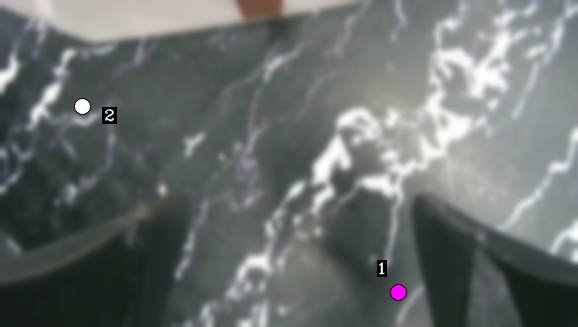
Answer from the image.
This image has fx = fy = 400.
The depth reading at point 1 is 22.3 cm.
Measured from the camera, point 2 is 25.9 cm away.
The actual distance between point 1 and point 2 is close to 22.5 cm.
